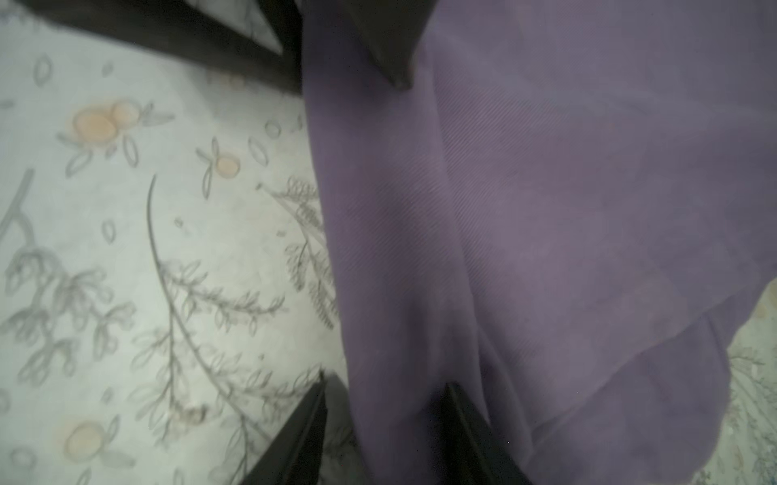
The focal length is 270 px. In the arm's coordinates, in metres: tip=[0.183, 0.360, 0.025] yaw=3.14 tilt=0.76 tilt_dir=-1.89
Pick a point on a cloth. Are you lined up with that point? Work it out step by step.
Cloth: pixel (548, 197)
Where the gripper would land if lowered vertically: (383, 394)
Error right in the picture ≈ 0.065 m
Error up in the picture ≈ 0.071 m
Picture right, in the arm's axes = (cos(yaw), sin(yaw)) = (cos(3.14), sin(3.14)) = (-1.000, 0.002)
Picture up, in the arm's axes = (-sin(yaw), cos(yaw)) = (-0.002, -1.000)
Move = error right × picture right + error up × picture up = 0.065 × (-1.000, 0.002) + 0.071 × (-0.002, -1.000) = (-0.065, -0.071) m
New position = tip + move = (0.183, 0.360) + (-0.065, -0.071) = (0.118, 0.289) m
Distance to move = √((-0.065)² + (-0.071)²) = 0.096 m
Lined up (within 0.02 m)? 0.096 ≥ 0.02, so no
